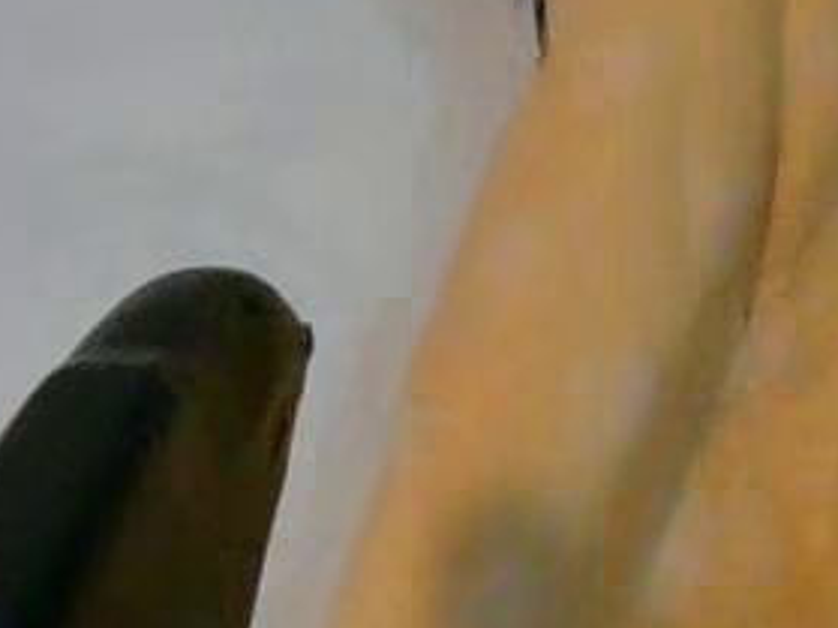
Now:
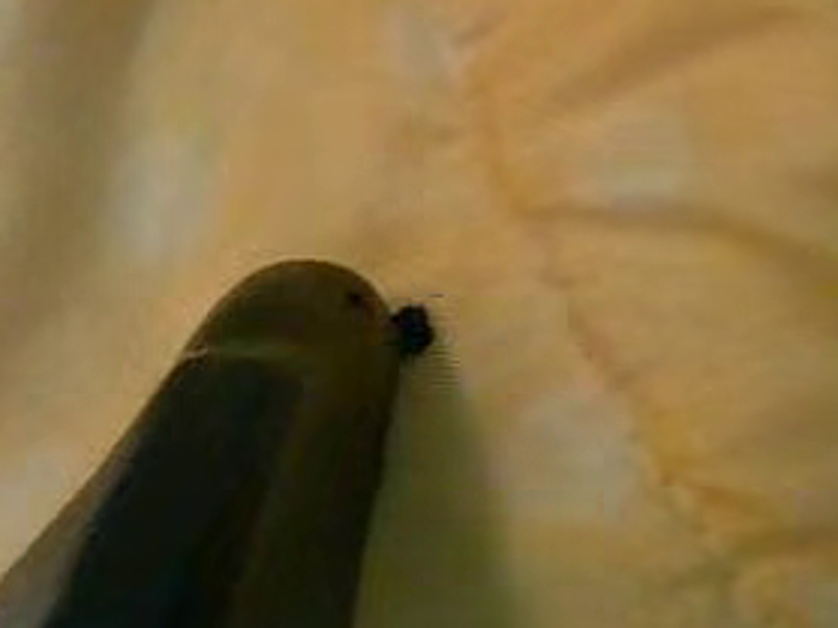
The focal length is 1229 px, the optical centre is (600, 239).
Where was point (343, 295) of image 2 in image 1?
on the gripper
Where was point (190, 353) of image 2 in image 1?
on the gripper
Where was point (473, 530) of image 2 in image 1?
out of view
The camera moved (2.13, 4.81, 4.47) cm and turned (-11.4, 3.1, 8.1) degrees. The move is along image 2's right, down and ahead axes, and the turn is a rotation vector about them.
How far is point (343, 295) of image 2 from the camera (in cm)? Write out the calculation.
Same point in image 1: it moves with the camera, so can't triangulate
Depth: about 9.6 cm
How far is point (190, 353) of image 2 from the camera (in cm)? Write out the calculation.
Same point in image 1: it moves with the camera, so can't triangulate
Depth: about 8.5 cm
